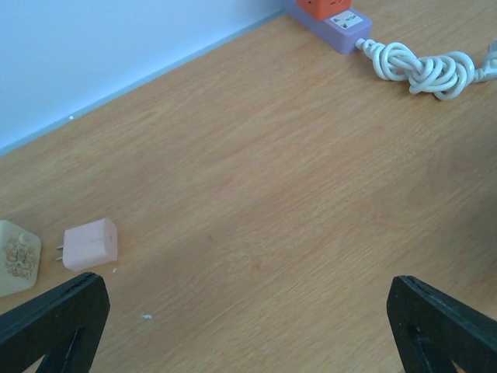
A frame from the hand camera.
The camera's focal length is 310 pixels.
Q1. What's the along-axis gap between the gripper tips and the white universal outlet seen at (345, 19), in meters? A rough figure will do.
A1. Approx. 0.41 m.

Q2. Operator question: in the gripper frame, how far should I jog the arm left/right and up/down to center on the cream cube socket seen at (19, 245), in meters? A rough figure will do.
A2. Left: 0.22 m, down: 0.11 m.

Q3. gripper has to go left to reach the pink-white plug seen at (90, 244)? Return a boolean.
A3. True

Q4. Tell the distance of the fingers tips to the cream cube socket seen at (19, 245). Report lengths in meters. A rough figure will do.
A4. Approx. 0.30 m.

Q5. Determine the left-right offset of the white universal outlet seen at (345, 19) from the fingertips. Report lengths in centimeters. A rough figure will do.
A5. Right: 13 cm.

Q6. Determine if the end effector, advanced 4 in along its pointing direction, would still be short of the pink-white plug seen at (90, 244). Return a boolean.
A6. True

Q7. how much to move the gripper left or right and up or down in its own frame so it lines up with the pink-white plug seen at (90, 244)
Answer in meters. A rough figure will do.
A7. Left: 0.15 m, down: 0.11 m.

